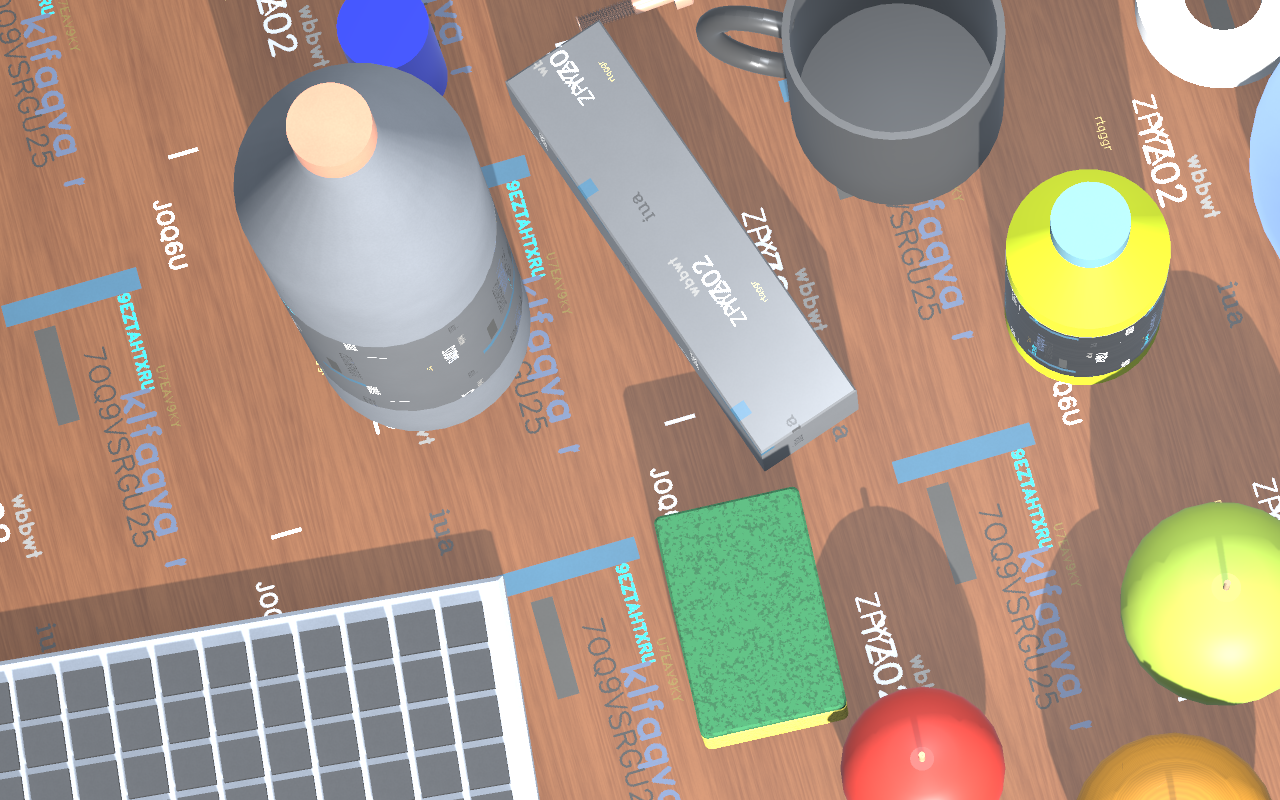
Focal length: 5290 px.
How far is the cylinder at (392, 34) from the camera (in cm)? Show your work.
Actual size ≈ 4.4 cm
Opposite edges: (338, 15), (440, 51)
Apparent size = √((440 - 338)² + (51 - 15)²) = 108 px
Depth = focal length × actual size / apparent size = 5290 × 4.4 / 108 = 215.5 cm
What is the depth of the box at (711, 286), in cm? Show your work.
Actual size ≈ 18.7 cm
Opposite edges: (550, 52), (815, 437)
Apparent size = √((815 - 550)² + (437 - 52)²) = 467 px
Depth = focal length × actual size / apparent size = 5290 × 18.7 / 467 = 211.8 cm
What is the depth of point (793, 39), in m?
2.07
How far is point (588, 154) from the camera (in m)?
2.10
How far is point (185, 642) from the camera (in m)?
2.09
